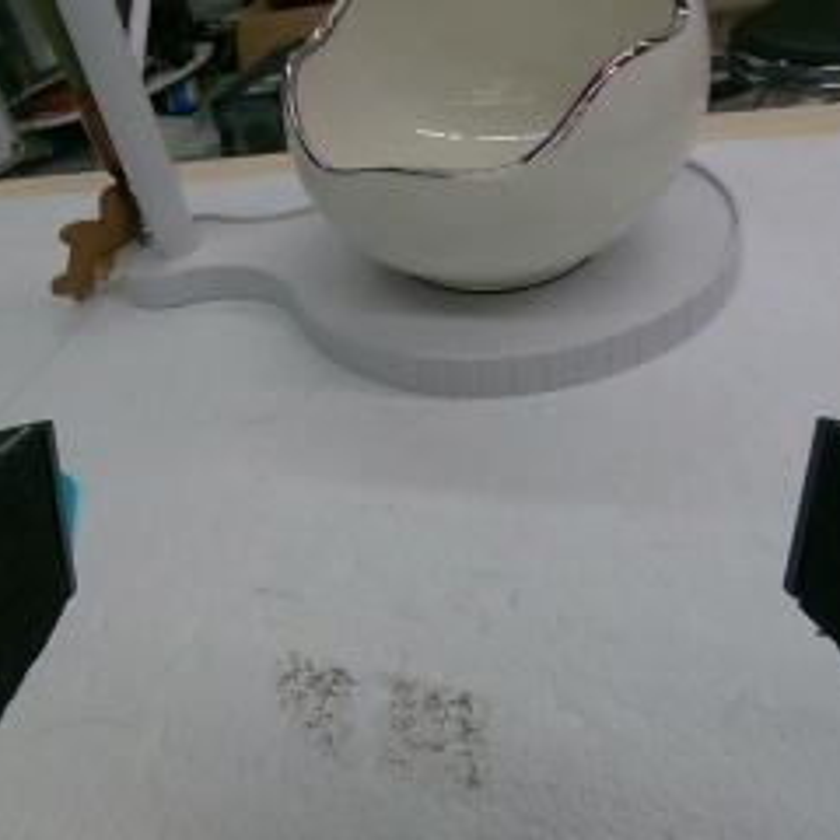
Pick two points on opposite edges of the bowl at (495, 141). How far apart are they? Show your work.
True size ≈ 12.1 cm
Edges: (288, 145), (691, 145)
Size in pixels = 691 - 288 = 403 px
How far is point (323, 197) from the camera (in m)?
0.241
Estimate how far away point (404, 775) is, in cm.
15.8
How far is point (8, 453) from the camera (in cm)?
8.4
